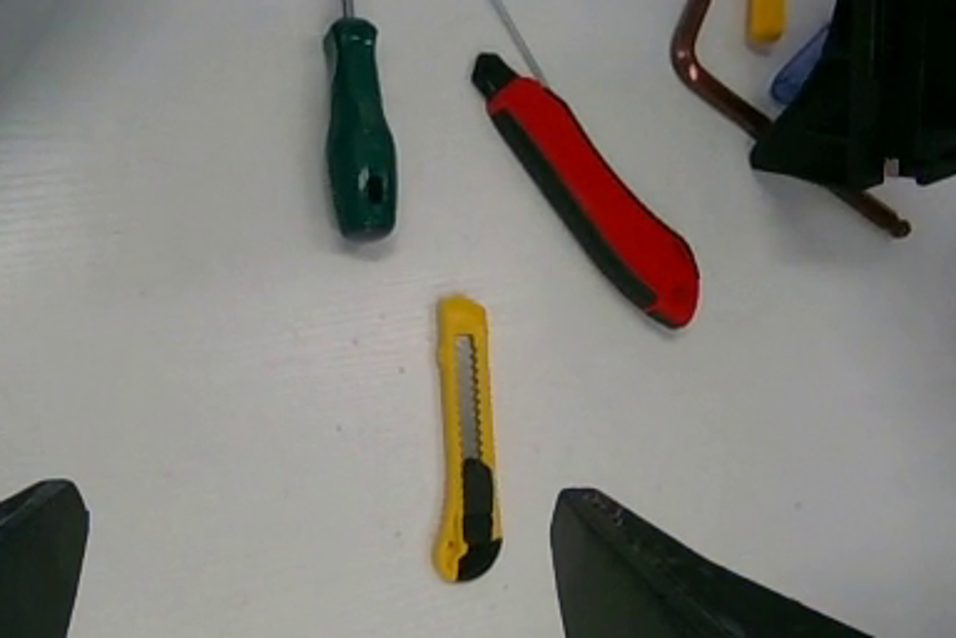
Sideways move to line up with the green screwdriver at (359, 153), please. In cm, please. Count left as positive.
-0.7
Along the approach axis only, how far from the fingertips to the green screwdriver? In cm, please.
25.5
